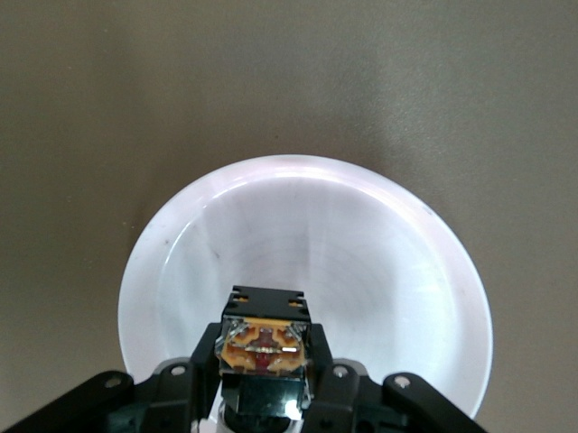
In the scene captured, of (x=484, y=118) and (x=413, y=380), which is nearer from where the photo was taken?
(x=413, y=380)

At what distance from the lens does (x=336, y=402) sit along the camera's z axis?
98 millimetres

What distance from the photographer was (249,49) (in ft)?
0.56

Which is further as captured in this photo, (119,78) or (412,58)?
(119,78)

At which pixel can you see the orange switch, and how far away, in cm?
[264, 346], 13.2 cm

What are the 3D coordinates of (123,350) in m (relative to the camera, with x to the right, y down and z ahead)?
(-0.090, 0.071, 0.186)

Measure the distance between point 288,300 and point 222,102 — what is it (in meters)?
0.10

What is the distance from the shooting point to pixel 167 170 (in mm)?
186

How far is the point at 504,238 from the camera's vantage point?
169 mm

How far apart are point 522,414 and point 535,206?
0.367ft

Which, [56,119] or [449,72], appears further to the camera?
[56,119]

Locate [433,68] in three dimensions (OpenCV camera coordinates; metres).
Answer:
(0.065, -0.069, 0.160)

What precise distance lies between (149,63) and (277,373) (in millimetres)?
159

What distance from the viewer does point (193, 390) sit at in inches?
4.28

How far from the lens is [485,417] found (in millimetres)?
187

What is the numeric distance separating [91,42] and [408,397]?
0.700 feet

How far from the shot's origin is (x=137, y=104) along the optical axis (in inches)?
7.14

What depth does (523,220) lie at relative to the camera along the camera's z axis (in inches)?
6.55
